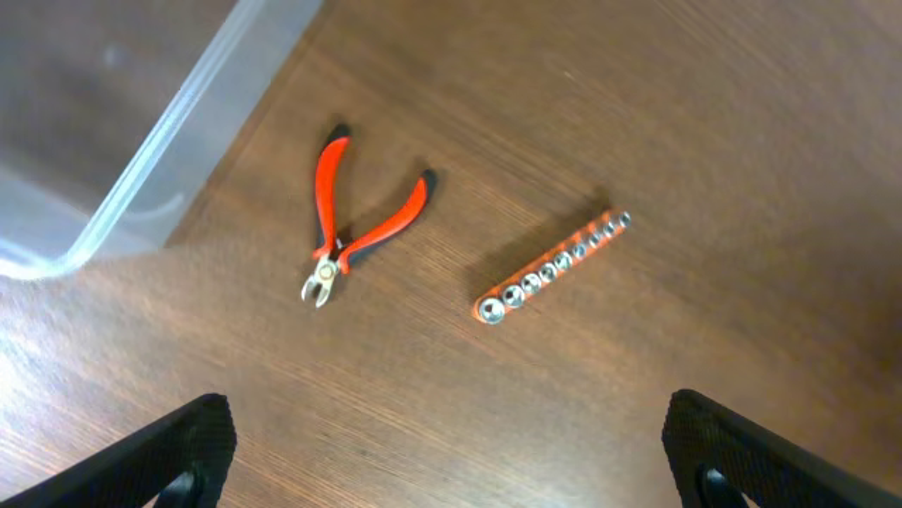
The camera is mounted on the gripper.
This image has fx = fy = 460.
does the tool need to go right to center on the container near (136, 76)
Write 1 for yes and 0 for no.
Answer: 0
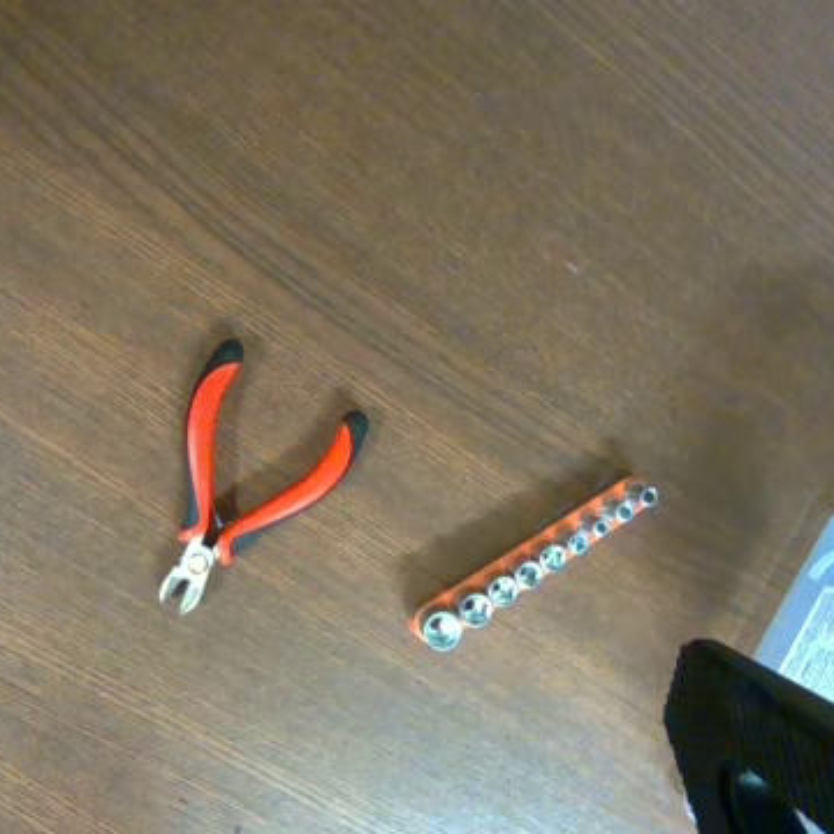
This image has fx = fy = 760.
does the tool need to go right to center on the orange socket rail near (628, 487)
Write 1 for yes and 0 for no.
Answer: 1
